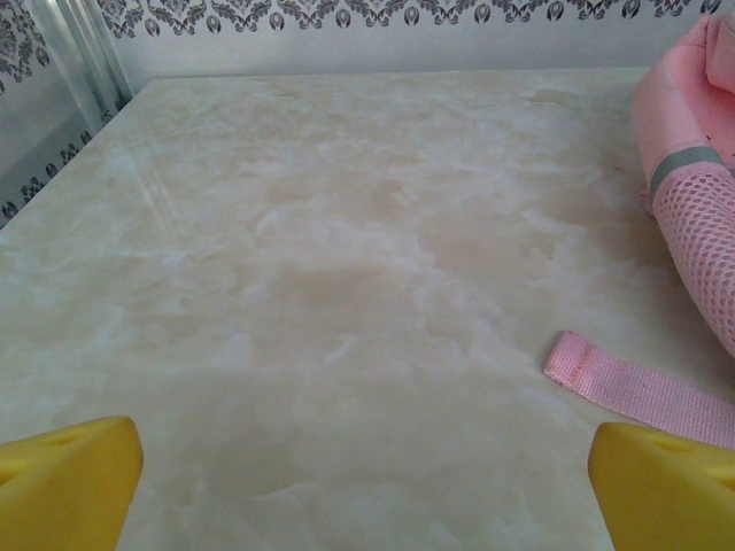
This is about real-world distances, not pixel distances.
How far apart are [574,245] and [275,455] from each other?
180mm

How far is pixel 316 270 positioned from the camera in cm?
23.6

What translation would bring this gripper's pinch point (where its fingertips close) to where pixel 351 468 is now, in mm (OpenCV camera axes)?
(-4, 34, 69)

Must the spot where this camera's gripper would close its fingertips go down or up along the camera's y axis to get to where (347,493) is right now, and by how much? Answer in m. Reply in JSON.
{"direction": "down", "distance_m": 0.040}

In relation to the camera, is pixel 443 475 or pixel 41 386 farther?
pixel 41 386

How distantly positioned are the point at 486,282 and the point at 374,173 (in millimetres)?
114

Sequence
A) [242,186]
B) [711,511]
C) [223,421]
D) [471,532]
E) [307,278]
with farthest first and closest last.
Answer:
[242,186] > [307,278] > [223,421] > [471,532] > [711,511]

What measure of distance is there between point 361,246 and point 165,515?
0.498ft

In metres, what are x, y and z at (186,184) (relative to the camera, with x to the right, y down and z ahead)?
(-0.116, -0.064, 0.303)

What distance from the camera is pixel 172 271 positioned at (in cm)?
24.3

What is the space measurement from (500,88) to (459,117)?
6.1cm

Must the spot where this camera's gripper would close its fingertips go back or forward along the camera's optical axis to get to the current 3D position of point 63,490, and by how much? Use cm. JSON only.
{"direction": "back", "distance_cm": 2.1}

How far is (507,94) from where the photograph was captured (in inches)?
14.28

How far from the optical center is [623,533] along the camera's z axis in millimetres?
84

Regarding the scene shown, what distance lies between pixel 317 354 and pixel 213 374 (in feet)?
0.150

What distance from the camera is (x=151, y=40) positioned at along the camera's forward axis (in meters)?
0.422

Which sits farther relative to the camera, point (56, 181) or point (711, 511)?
point (56, 181)

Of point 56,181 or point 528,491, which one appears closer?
point 528,491

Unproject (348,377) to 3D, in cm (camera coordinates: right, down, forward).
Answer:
(-0.5, 4.1, 18.9)

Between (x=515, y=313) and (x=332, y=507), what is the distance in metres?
0.115

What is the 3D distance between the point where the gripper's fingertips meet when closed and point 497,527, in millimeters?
83

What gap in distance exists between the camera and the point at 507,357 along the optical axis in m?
0.191

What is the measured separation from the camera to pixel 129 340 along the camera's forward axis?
211 mm

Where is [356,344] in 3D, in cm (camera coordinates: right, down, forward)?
(-0.1, 2.9, 20.1)

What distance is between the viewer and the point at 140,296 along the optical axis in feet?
0.759

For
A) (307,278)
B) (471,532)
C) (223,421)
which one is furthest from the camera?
(307,278)

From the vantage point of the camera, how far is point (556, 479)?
0.155 m
